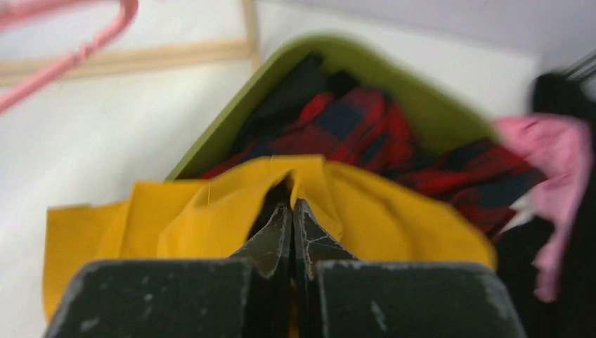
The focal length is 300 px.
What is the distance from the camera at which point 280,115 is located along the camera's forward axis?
0.334m

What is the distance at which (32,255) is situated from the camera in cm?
41.5

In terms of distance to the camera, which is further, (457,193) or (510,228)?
(510,228)

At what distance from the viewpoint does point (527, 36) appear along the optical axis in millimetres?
497

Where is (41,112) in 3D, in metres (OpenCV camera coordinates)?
(-0.399, -0.090, 0.470)

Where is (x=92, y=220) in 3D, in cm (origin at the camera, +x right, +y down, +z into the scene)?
(-18.5, 4.5, 27.3)

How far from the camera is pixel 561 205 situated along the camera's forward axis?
0.411m

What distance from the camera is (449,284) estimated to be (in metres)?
0.032

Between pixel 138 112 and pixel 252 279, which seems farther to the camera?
pixel 138 112

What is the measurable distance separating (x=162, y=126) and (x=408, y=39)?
1.453 feet

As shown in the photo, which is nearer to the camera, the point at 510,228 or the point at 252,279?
the point at 252,279

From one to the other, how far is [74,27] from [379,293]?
2.201 feet

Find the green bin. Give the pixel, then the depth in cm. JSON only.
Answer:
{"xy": [393, 74], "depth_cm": 32.7}

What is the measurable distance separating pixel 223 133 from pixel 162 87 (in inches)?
9.80

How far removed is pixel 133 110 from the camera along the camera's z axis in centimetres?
47.7

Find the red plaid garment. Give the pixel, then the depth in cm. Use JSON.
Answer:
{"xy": [365, 127], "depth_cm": 30.4}

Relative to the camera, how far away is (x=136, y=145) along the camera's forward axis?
0.462 meters

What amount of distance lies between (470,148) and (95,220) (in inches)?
14.31

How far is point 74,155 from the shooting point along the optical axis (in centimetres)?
45.4
